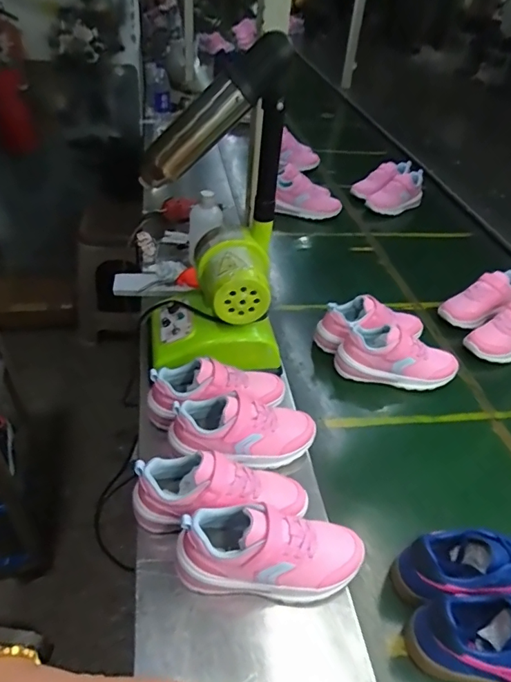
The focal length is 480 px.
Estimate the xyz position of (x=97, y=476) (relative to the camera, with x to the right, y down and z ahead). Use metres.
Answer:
(-0.484, 0.416, 1.466)

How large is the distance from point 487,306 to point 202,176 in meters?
1.01

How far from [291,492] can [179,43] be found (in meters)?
2.35

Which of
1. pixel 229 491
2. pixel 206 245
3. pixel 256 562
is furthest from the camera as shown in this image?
pixel 206 245

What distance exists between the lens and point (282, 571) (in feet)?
1.84

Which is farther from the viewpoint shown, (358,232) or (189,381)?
(358,232)

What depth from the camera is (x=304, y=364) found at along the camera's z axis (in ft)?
3.14

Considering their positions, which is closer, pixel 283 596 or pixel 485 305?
pixel 283 596

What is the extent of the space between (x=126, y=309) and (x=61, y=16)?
3.079 ft

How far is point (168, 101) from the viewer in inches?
68.39

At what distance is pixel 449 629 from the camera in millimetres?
524

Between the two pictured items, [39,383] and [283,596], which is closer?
[283,596]

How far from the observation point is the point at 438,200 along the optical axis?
1.53 m

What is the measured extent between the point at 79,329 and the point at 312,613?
1573 millimetres

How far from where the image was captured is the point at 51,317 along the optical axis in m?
1.93

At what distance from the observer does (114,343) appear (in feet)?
6.01

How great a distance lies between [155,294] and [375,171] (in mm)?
905

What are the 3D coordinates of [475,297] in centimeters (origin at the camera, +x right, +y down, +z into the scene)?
(49.3, -9.8, 107.1)

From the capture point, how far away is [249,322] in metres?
0.81

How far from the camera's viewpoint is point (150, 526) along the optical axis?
0.63 metres

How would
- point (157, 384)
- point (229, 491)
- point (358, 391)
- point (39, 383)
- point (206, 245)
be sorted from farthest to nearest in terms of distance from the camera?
point (39, 383)
point (358, 391)
point (206, 245)
point (157, 384)
point (229, 491)

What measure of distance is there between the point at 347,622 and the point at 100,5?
1.72m

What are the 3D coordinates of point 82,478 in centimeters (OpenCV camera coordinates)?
(-52.1, 41.5, 144.0)
